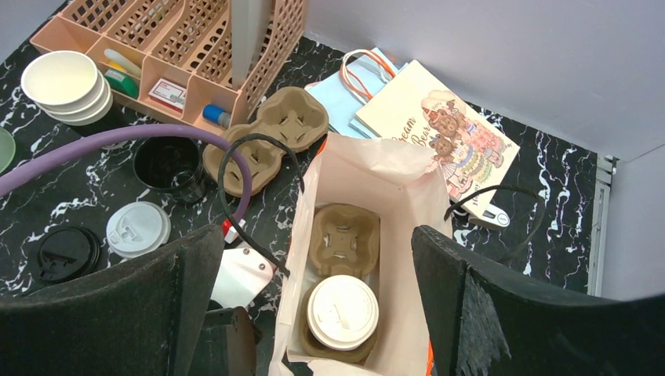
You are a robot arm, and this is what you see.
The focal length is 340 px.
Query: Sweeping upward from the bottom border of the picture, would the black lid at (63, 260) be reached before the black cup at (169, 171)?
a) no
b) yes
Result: b
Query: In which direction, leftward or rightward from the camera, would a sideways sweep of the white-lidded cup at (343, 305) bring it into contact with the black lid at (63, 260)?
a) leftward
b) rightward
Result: a
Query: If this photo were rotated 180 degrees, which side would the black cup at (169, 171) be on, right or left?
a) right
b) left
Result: a
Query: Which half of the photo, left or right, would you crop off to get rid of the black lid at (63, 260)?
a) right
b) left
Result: b
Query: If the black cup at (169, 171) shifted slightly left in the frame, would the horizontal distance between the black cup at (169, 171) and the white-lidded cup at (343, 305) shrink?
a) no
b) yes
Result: a
